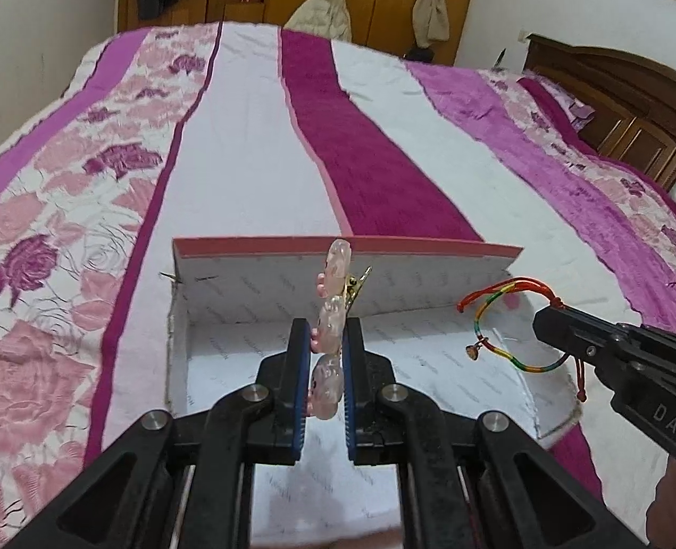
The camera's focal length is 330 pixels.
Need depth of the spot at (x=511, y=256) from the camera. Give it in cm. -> around 25.3 cm
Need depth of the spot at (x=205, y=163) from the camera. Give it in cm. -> around 38.9 cm
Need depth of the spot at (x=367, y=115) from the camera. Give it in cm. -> around 68.8 cm
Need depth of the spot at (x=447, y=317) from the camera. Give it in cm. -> around 29.1 cm
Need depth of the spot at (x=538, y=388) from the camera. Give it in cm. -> around 23.4 cm
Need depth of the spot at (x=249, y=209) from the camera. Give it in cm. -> around 34.0 cm
